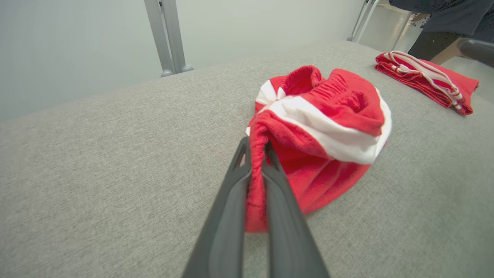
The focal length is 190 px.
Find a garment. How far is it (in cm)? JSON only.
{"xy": [448, 87], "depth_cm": 31.5}
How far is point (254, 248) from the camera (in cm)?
14.2
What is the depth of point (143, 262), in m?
0.13
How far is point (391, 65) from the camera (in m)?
0.38
